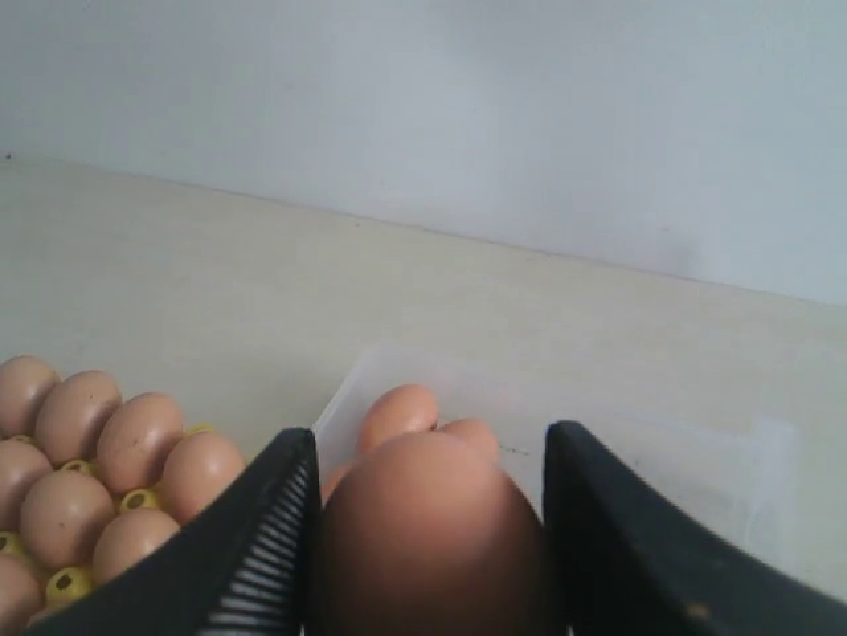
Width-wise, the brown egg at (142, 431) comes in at 3.7cm.
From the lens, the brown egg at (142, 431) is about 35.4cm away.
